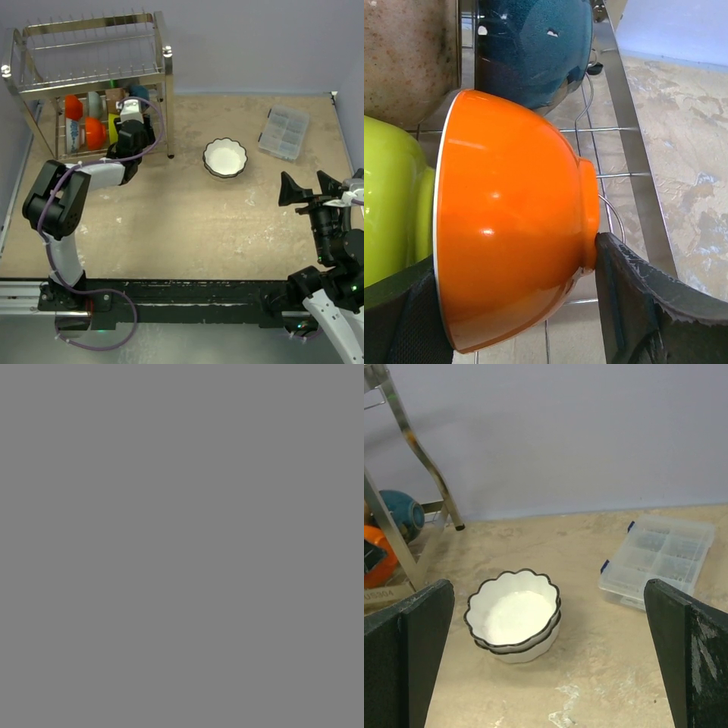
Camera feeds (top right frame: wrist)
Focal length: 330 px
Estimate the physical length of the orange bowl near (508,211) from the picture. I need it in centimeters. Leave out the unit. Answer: 8.6
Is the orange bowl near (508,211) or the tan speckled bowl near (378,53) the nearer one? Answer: orange bowl
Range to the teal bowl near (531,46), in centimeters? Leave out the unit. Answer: 16.2
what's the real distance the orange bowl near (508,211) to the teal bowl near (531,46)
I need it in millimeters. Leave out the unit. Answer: 98
